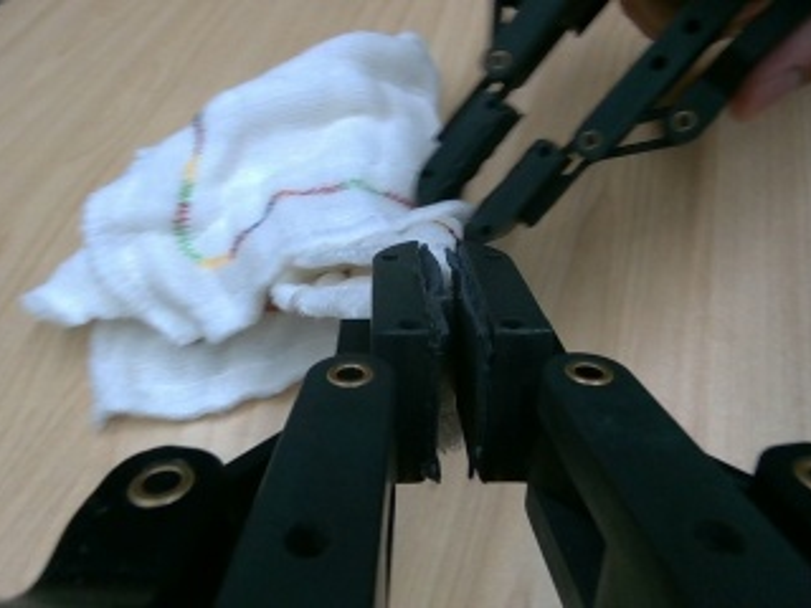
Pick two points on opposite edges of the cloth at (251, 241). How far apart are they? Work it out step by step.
Actual size: about 15.3 cm
Opposite edges: (93, 358), (434, 108)
Size in pixels = sqrt((434 - 93)^2 + (358 - 108)^2) = 423 px
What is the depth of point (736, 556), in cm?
4.9
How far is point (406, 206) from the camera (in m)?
0.173
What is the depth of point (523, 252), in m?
0.201
